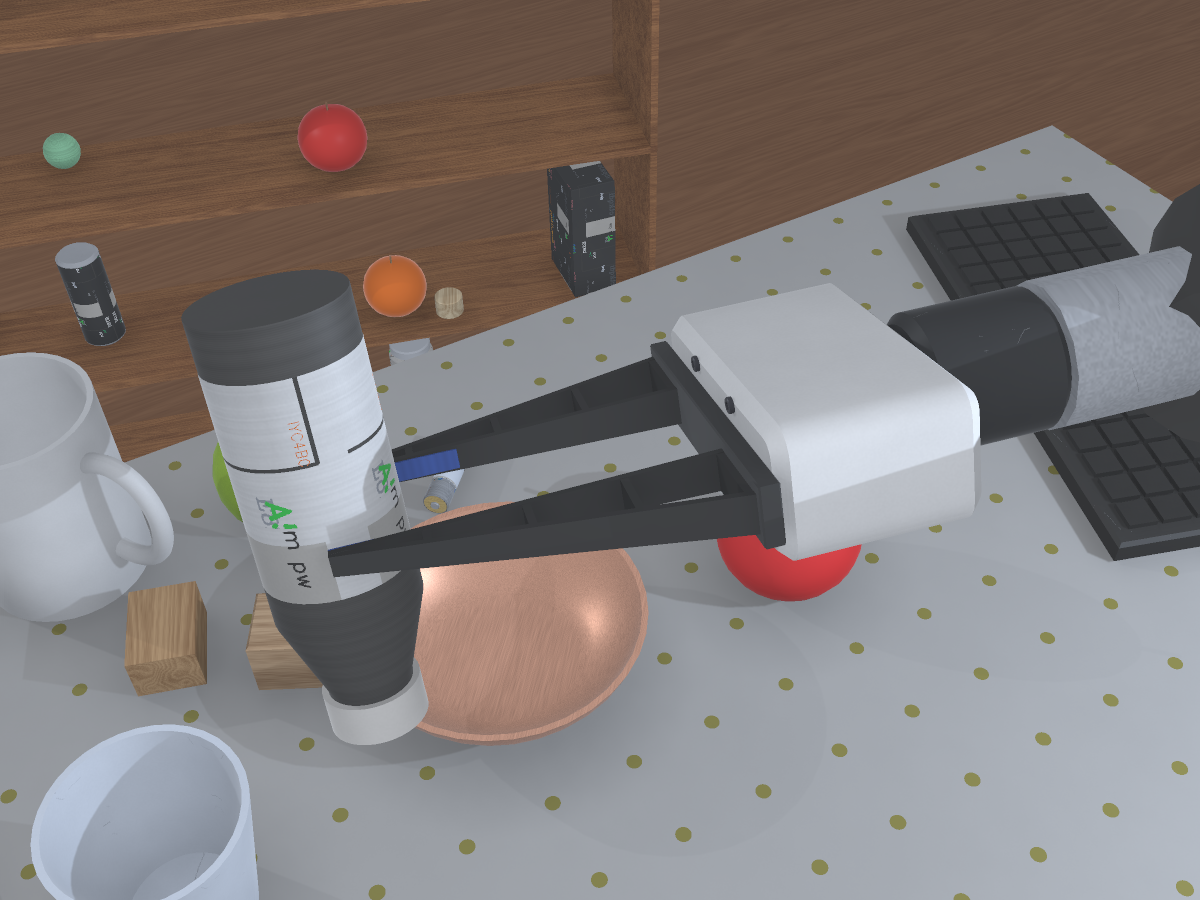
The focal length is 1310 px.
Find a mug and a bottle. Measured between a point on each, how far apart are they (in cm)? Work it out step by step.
Mug: pixel (67, 496), depth ≈ 61.6 cm
Bottle: pixel (314, 486), depth ≈ 34.3 cm
Gap in the image plane ≈ 17.6 cm
Depth gap = 61.6 − 34.3 = 27.3 cm
Distance = √(gap in the image plane² + depth gap²) = √(17.6² + 27.3²) = 32.5 cm
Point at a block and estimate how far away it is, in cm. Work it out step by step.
Position in the image: (166, 638)
Edges: (165, 586), (165, 691)
Span in pixels = 691 − 586 = 105 px
True span ≈ 5.1 cm
Distance from the camera = focal length × true span ÷ span in pixels = 1310 × 5.1 ÷ 105 = 63.6 cm
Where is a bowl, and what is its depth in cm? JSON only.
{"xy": [525, 641], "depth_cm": 64.3}
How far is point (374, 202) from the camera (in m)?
2.373
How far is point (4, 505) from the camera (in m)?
0.602
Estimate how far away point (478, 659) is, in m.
0.636
